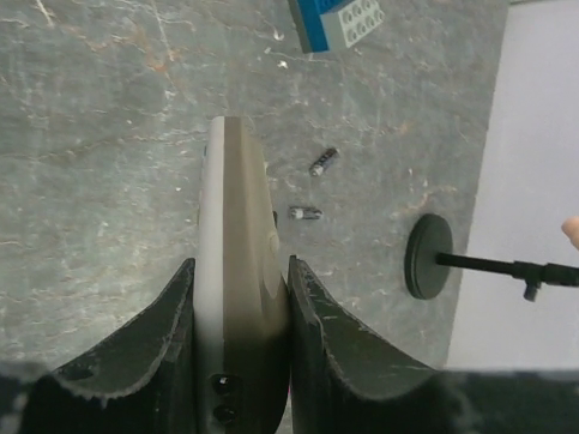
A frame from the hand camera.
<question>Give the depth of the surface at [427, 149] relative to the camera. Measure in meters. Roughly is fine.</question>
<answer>~0.69m.</answer>
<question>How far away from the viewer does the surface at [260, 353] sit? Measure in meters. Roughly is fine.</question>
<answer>~0.11m.</answer>
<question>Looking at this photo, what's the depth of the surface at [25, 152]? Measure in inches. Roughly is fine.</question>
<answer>~11in.</answer>
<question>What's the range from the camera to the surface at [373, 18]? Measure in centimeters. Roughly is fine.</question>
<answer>~46cm.</answer>
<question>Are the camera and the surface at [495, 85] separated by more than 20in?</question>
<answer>Yes.</answer>
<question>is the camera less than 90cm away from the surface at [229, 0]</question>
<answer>Yes.</answer>
